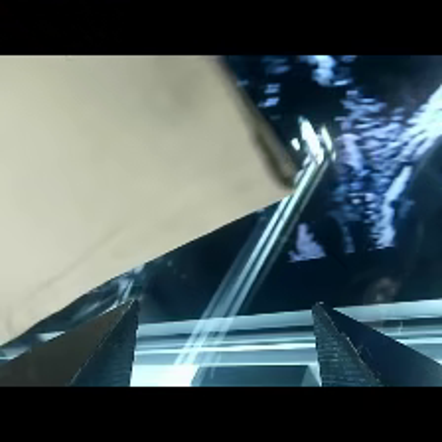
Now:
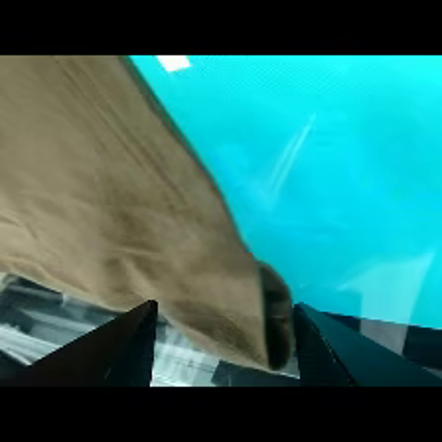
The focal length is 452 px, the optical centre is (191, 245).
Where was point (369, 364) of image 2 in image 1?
on the gripper
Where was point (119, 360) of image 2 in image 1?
on the gripper
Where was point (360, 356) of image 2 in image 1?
on the gripper
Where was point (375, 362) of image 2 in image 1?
on the gripper
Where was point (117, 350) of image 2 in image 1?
on the gripper
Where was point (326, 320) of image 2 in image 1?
on the gripper
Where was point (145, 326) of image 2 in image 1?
on the gripper
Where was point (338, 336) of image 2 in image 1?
on the gripper
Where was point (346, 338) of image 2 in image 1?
on the gripper
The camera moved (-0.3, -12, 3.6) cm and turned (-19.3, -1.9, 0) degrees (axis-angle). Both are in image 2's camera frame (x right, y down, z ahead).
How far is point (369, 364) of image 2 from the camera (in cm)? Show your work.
In image 1: it moves with the camera, so can't triangulate
Depth ≈ 11.2 cm
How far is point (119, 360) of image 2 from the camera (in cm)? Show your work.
In image 1: it moves with the camera, so can't triangulate
Depth ≈ 12.5 cm
